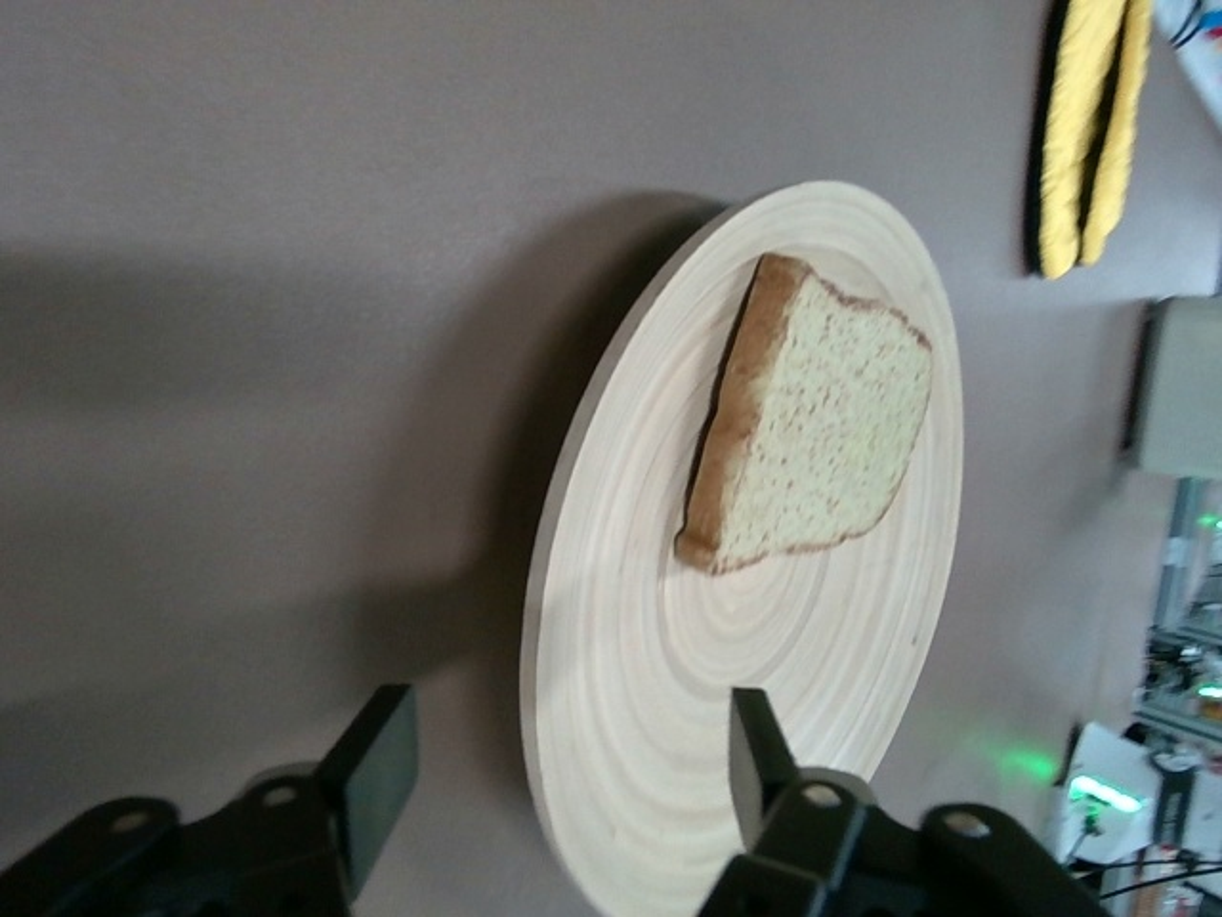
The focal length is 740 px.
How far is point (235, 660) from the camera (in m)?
0.185
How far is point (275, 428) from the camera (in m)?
0.184
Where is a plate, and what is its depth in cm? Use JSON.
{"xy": [638, 644], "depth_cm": 27.6}
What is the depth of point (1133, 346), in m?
0.993
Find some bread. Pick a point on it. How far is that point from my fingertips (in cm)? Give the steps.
Where the fingertips would meet: pixel (570, 746), depth ≈ 16.4 cm
Bread: pixel (829, 371), depth ≈ 29.2 cm
Ahead = object depth − fingertip depth = 29.2 − 16.4 = 12.8 cm
Right of the fingertips ≈ 9.4 cm
Down from the fingertips ≈ -10.0 cm
Total distance = √(ahead² + right² + down²) = √(12.8² + 9.4² + (-10.0)²) = 18.8 cm
